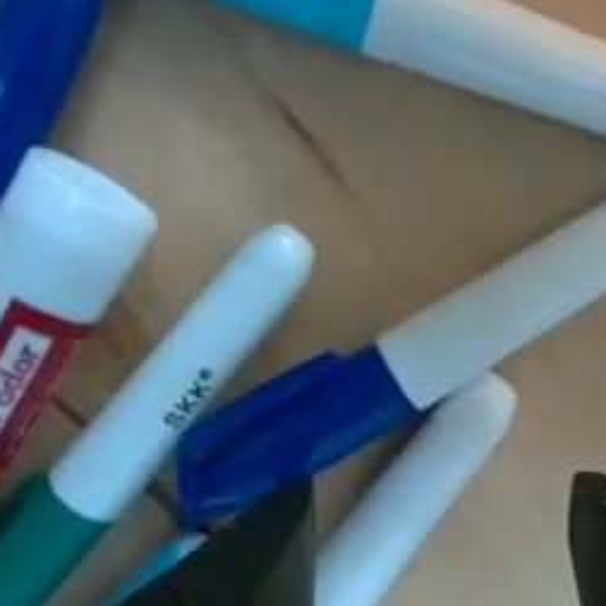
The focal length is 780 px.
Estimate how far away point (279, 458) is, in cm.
11.3
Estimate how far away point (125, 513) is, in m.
0.12
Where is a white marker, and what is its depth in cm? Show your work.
Location: (401, 520)
Edge pixels: (368, 488), (427, 533)
Size in the image = √((427 - 368)² + (533 - 488)²) = 74 px
True size ≈ 1.1 cm
Depth = focal length × true size / size in the image = 780 × 1.1 / 74 = 11.6 cm
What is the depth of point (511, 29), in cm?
9.9
